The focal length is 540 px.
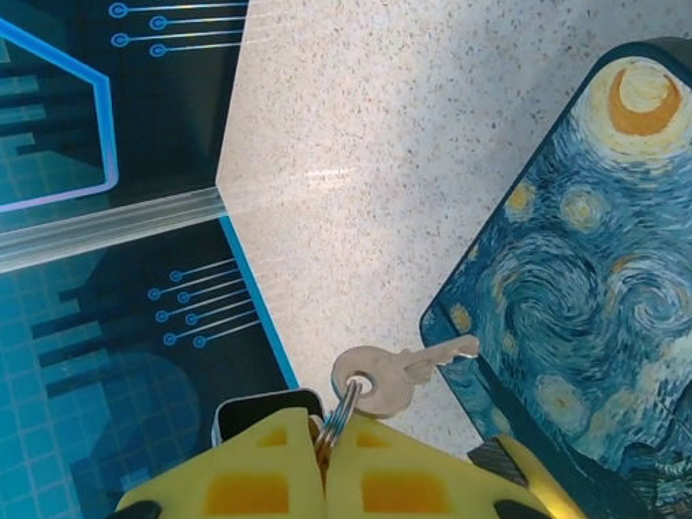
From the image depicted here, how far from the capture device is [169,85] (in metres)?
0.610

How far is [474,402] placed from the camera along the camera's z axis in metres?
0.251

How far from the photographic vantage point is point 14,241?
724mm

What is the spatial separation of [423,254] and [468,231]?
0.177 ft

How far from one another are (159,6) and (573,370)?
50.4 centimetres

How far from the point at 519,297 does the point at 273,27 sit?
392 millimetres

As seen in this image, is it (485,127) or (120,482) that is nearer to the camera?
(485,127)

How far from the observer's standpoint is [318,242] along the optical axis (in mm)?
533

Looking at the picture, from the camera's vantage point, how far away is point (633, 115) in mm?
149

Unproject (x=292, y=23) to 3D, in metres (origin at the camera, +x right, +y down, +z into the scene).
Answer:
(-0.047, -0.206, 0.460)

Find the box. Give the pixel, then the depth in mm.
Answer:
(617,321), 172 mm

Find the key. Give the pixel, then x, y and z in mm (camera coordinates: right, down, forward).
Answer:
(397,373), at (9, 20, 94)

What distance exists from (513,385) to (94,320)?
0.667 metres

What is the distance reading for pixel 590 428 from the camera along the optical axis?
0.639 feet

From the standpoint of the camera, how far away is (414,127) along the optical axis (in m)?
0.354

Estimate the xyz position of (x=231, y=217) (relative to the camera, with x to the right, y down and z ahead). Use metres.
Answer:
(-0.170, -0.062, 0.784)

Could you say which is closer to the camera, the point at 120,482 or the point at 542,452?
the point at 542,452

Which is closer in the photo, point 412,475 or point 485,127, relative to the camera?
point 412,475

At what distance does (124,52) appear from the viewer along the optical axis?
21.32 inches
